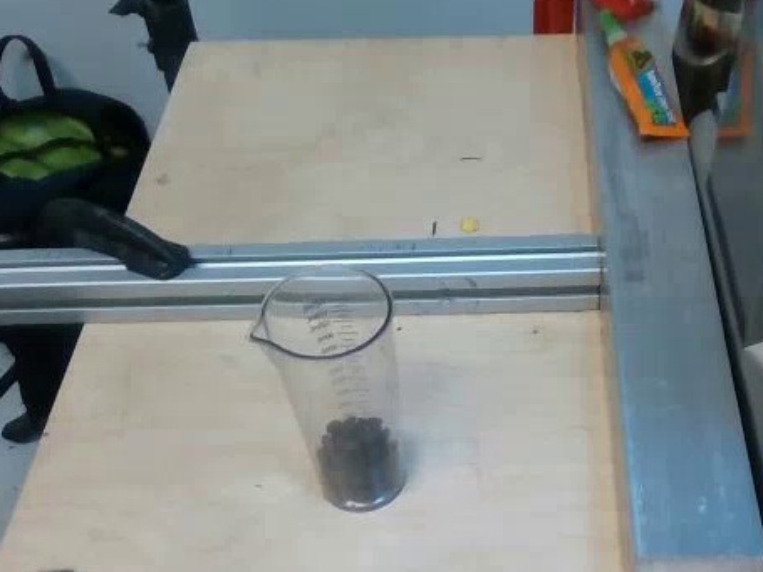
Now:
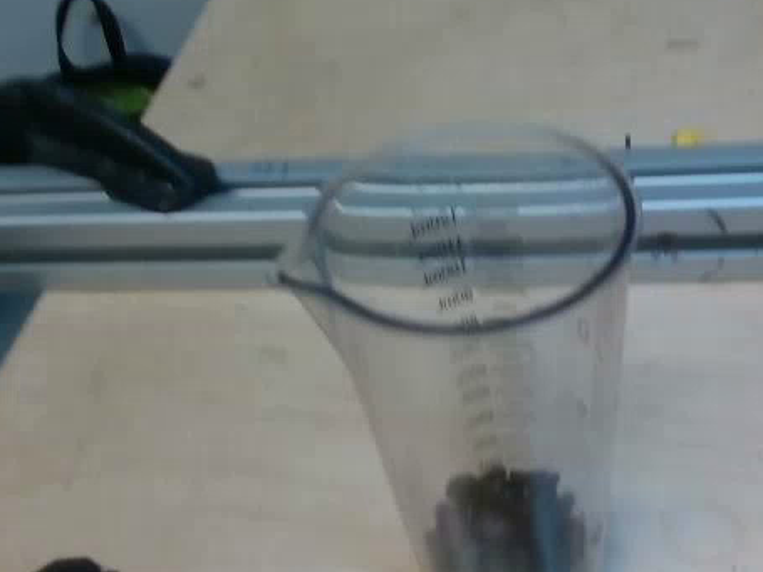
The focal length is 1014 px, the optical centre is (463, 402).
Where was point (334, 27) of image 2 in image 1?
[250, 138]
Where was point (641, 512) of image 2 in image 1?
[429, 439]
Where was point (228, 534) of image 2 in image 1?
[212, 458]
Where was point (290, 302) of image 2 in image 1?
[236, 328]
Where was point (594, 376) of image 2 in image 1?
[382, 376]
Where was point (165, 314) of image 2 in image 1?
[161, 337]
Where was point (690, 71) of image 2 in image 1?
[475, 177]
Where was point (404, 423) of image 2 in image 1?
[305, 397]
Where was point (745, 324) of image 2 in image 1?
[491, 338]
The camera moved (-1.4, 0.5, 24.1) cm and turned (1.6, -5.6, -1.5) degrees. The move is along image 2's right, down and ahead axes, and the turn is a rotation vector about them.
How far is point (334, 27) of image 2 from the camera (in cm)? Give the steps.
In image 1: (250, 138)
Lens distortion: small
Without the rotation = (250, 138) rotated by (-1.6, 5.6, 1.5) degrees = (359, 168)
Parallax in y = 168 - 27 = 141 px
Pixels from centre = 168 - 402 = -234 px
Depth = (focal length * move down - pixels from centre * move ahead) / parallax = (1014 * 0.5 - (-234) * 24.1) / 141 = (507 - (-5639.4)) / 141 = 6146.4 / 141 = 43.6 cm
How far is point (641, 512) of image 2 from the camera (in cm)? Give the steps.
In image 1: (429, 439)
Lens distortion: small
Without the rotation = (429, 439) rotated by (-1.6, 5.6, 1.5) degrees = (527, 468)
Parallax in x = 527 - 641 = -114 px
Pixels from centre = 527 - 463 = 64 px
Depth = (focal length * move right - pixels from centre * move ahead) / parallax = (1014 * (-1.4) - 64 * 24.1) / (-114) = (-1419.6 - 1542.4) / (-114) = -2962 / (-114) = 26.0 cm
